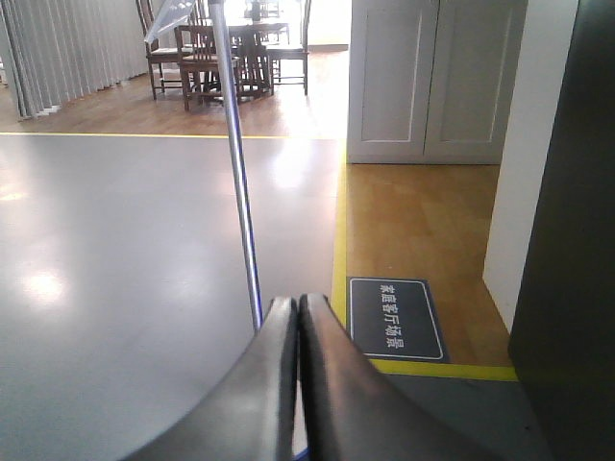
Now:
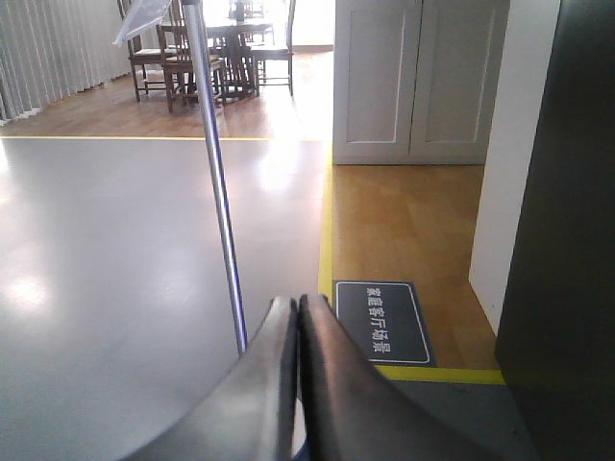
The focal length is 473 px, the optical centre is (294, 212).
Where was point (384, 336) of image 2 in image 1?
[398, 332]
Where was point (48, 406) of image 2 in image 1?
[69, 394]
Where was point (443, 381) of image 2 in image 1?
[456, 378]
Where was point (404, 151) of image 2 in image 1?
[418, 150]
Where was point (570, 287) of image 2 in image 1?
[584, 285]
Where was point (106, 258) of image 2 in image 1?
[124, 252]
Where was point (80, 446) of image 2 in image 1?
[100, 432]
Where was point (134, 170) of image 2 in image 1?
[151, 167]
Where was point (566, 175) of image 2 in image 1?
[582, 173]
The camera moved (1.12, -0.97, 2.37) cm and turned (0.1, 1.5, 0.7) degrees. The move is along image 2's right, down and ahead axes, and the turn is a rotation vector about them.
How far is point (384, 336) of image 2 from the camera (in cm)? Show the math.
Same point in image 1: (398, 332)
Lens distortion: small
Corrected for the turn = (398, 332) rotated by (-0.1, -1.5, -0.7) degrees = (387, 331)
Disparity in y = 331 - 336 = -5 px, too small to triangulate
Depth ~ 149.5 cm
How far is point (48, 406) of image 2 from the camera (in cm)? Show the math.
Same point in image 1: (69, 394)
Lens distortion: small
Corrected for the turn = (69, 394) rotated by (-0.1, -1.5, -0.7) degrees = (56, 400)
Disparity in x = 56 - 48 = 8 px, too small to triangulate
Depth ~ 128.9 cm
